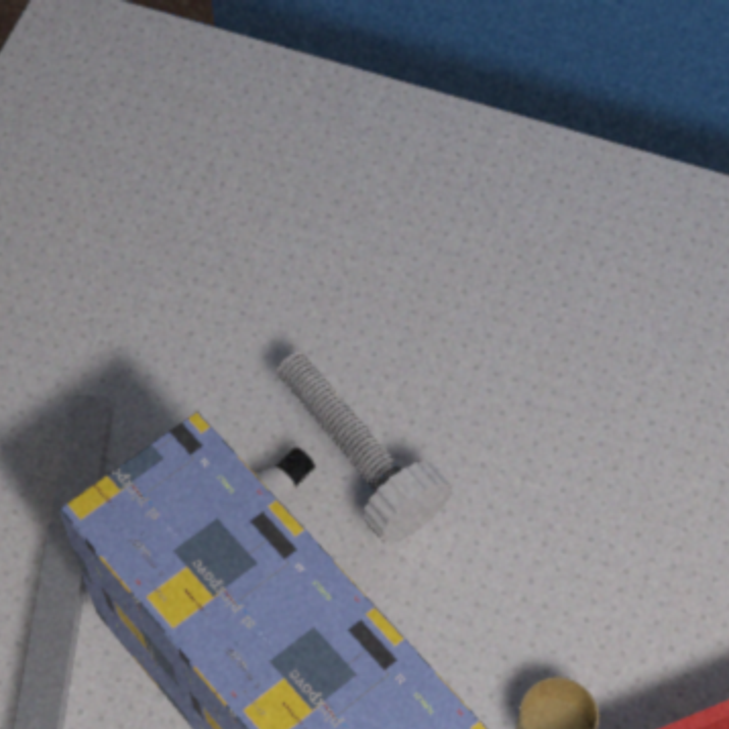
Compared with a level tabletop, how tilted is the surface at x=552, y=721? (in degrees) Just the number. 0
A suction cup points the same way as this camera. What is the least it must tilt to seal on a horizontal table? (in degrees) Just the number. 31
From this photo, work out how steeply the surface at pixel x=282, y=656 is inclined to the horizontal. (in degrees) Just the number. 0
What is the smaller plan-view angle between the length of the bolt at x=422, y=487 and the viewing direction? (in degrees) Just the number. 37
